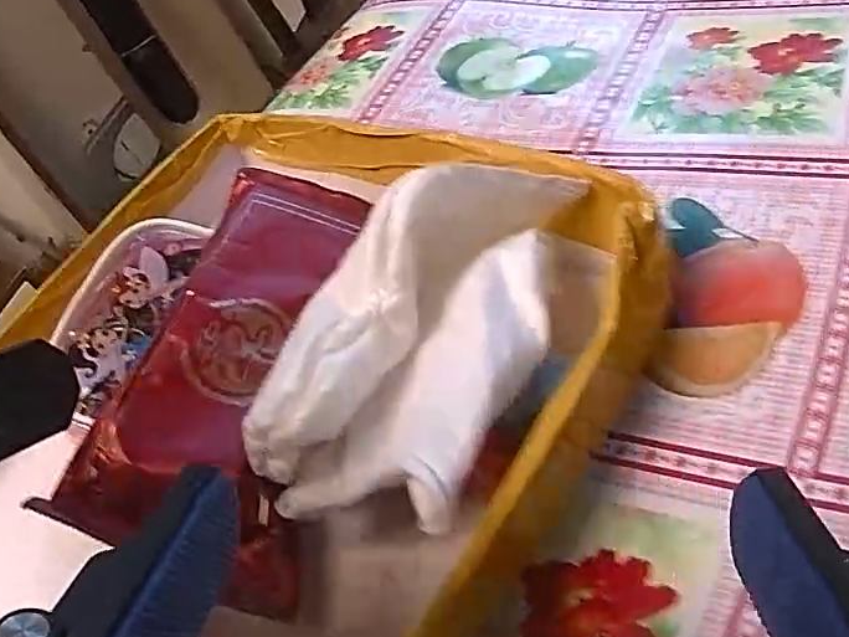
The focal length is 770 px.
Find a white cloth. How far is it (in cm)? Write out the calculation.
Position in the image: (435, 217)
Opposite edges: (242, 435), (508, 168)
Apparent size = √((508 − 242)² + (435 − 168)²) = 377 px
Actual size ≈ 10.4 cm
Depth = focal length × actual size ÷ apparent size = 770 × 10.4 ÷ 377 = 21.2 cm
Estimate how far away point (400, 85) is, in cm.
39.7
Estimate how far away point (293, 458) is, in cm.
19.8
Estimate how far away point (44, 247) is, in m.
1.95
